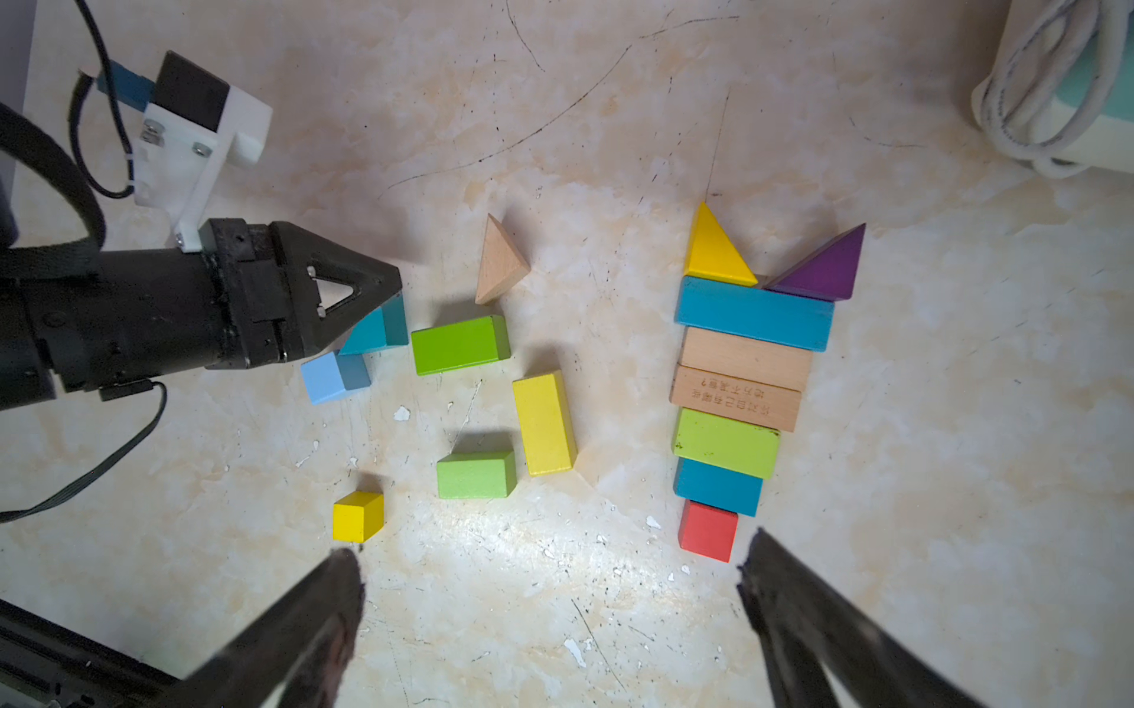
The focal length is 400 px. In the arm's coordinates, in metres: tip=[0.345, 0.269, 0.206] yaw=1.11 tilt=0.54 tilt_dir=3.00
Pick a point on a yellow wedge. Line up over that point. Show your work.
Yellow wedge: pixel (716, 252)
Going straight down, the gripper lands at: (605, 433)
Error right in the picture ≈ 0.068 m
Error up in the picture ≈ 0.110 m
Picture right, in the arm's axes = (cos(yaw), sin(yaw)) = (cos(1.11), sin(1.11)) = (0.445, 0.896)
Picture up, in the arm's axes = (-sin(yaw), cos(yaw)) = (-0.896, 0.445)
Move = error right · picture right + error up · picture up = 0.068 · (0.445, 0.896) + 0.110 · (-0.896, 0.445) = (-0.068, 0.110) m
New position = tip + move = (0.345, 0.269) + (-0.068, 0.110) = (0.277, 0.379) m
Length of the move = √((-0.068)² + 0.110²) = 0.129 m
Lined up before the move (within 0.02 m)? 0.129 ≥ 0.02, so no
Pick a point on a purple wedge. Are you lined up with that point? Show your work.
Purple wedge: pixel (825, 269)
Going straight down, the gripper lands at: (605, 433)
Error right in the picture ≈ 0.129 m
Error up in the picture ≈ 0.098 m
Picture right, in the arm's axes = (cos(yaw), sin(yaw)) = (cos(1.11), sin(1.11)) = (0.445, 0.896)
Picture up, in the arm's axes = (-sin(yaw), cos(yaw)) = (-0.896, 0.445)
Move = error right · picture right + error up · picture up = 0.129 · (0.445, 0.896) + 0.098 · (-0.896, 0.445) = (-0.030, 0.159) m
New position = tip + move = (0.345, 0.269) + (-0.030, 0.159) = (0.315, 0.428) m
Length of the move = √((-0.030)² + 0.159²) = 0.162 m
Lined up (within 0.02 m)? 0.162 ≥ 0.02, so no
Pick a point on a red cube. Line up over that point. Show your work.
Red cube: pixel (710, 529)
Going straight down, the gripper lands at: (605, 433)
Error right in the picture ≈ 0.067 m
Error up in the picture ≈ -0.053 m
Picture right, in the arm's axes = (cos(yaw), sin(yaw)) = (cos(1.11), sin(1.11)) = (0.445, 0.896)
Picture up, in the arm's axes = (-sin(yaw), cos(yaw)) = (-0.896, 0.445)
Move = error right · picture right + error up · picture up = 0.067 · (0.445, 0.896) + (-0.053) · (-0.896, 0.445) = (0.077, 0.036) m
New position = tip + move = (0.345, 0.269) + (0.077, 0.036) = (0.422, 0.305) m
Length of the move = √(0.077² + 0.036²) = 0.085 m
Lined up before the move (within 0.02 m)? 0.085 ≥ 0.02, so no
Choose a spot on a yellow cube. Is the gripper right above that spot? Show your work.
Yellow cube: pixel (358, 514)
Going straight down, the gripper lands at: (605, 433)
Error right in the picture ≈ -0.176 m
Error up in the picture ≈ -0.059 m
Picture right, in the arm's axes = (cos(yaw), sin(yaw)) = (cos(1.11), sin(1.11)) = (0.445, 0.896)
Picture up, in the arm's axes = (-sin(yaw), cos(yaw)) = (-0.896, 0.445)
Move = error right · picture right + error up · picture up = -0.176 · (0.445, 0.896) + (-0.059) · (-0.896, 0.445) = (-0.025, -0.184) m
New position = tip + move = (0.345, 0.269) + (-0.025, -0.184) = (0.320, 0.085) m
Length of the move = √((-0.025)² + (-0.184)²) = 0.186 m
Lined up (within 0.02 m)? 0.186 ≥ 0.02, so no
